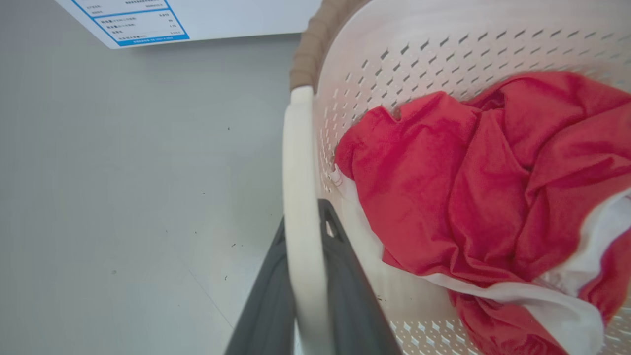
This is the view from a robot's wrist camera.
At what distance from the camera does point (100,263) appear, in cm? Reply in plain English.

23.6 centimeters or so.

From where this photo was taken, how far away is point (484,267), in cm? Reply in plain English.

It's roughly 16.8 centimeters from the lens.

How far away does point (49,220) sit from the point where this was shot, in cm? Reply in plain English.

Around 23.9 centimeters.

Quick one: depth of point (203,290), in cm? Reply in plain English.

Depth: 23.5 centimeters.

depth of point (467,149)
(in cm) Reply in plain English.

About 18.2 centimeters from the camera.

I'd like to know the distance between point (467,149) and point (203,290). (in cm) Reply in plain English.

Approximately 26.5 centimeters.

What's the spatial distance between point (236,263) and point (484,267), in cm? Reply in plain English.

Roughly 20.9 centimeters.

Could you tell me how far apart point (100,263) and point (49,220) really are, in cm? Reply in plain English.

Best guess: 7.3 centimeters.

